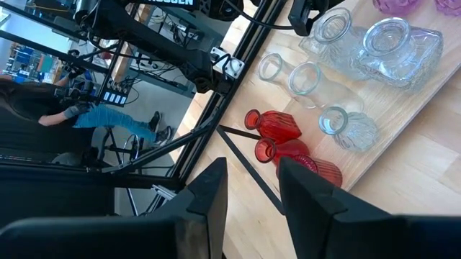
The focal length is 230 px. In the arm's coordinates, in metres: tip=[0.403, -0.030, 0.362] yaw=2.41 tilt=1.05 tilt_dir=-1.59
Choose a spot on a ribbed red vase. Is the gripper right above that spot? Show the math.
Ribbed red vase: pixel (274, 123)
Spot straight below the gripper: (427, 201)
Offset right in the picture ≈ -0.168 m
Offset up in the picture ≈ 0.137 m
Picture right, in the arm's axes = (cos(yaw), sin(yaw)) = (cos(2.41), sin(2.41)) = (-0.744, 0.668)
Picture up, in the arm's axes = (-sin(yaw), cos(yaw)) = (-0.668, -0.744)
Move = offset right × picture right + offset up × picture up = -0.168 × (-0.744, 0.668) + 0.137 × (-0.668, -0.744) = (0.033, -0.214) m
Target = tip + move = (0.403, -0.030) + (0.033, -0.214) = (0.436, -0.244) m
Distance to move = √(0.033² + (-0.214)²) = 0.217 m
Lined up (within 0.02 m)? 0.217 ≥ 0.02, so no
